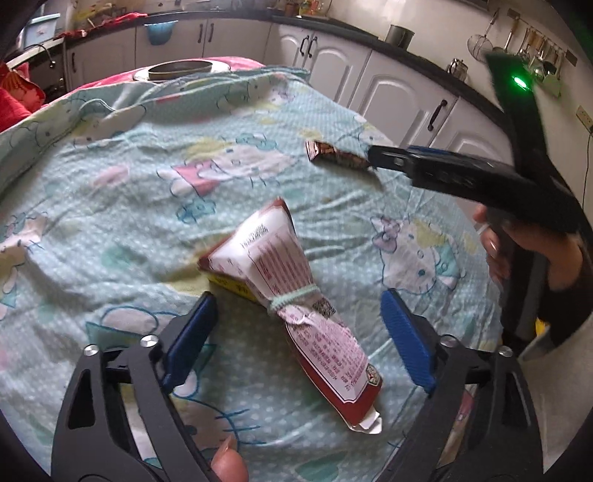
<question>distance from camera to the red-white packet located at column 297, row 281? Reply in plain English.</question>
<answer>Around 111 mm.</answer>
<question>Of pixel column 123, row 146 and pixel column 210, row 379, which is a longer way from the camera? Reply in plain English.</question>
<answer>I'd go with pixel column 123, row 146.</answer>
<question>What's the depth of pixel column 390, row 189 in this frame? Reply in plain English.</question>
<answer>About 234 mm.</answer>
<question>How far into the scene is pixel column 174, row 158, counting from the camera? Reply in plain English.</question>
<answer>172 mm or so.</answer>
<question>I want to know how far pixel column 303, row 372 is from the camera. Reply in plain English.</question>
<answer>Pixel column 303, row 372 sits about 107 mm away.</answer>
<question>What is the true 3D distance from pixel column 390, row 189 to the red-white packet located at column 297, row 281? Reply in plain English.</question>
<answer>Approximately 176 mm.</answer>
